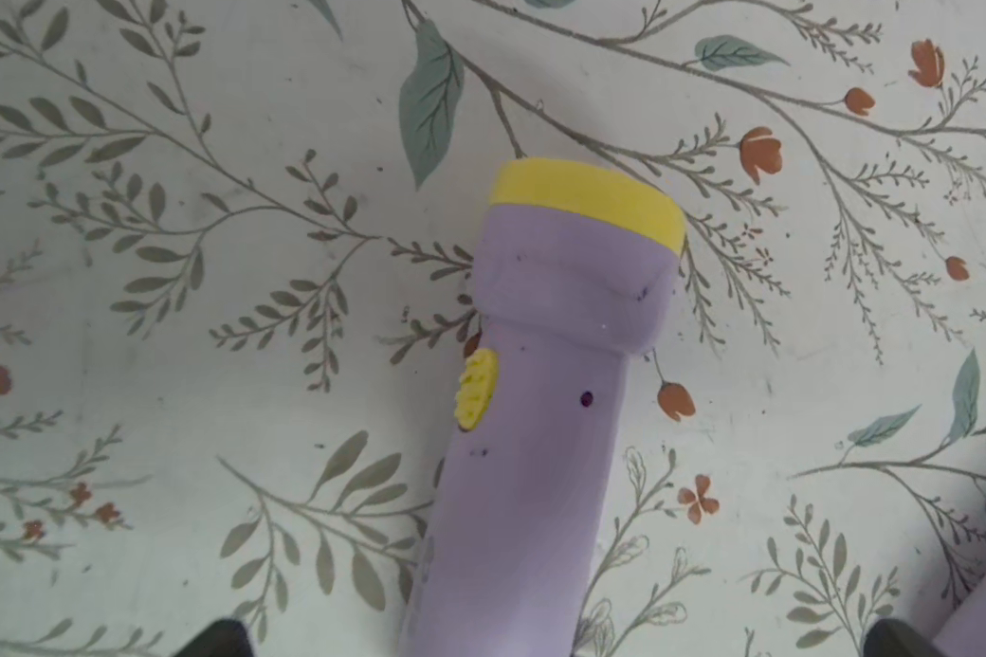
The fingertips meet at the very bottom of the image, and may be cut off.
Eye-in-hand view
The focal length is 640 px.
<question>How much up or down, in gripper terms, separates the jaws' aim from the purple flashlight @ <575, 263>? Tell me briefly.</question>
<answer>35 mm up.</answer>
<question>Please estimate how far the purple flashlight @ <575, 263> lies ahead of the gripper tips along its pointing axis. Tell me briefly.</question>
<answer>Estimated 54 mm.</answer>
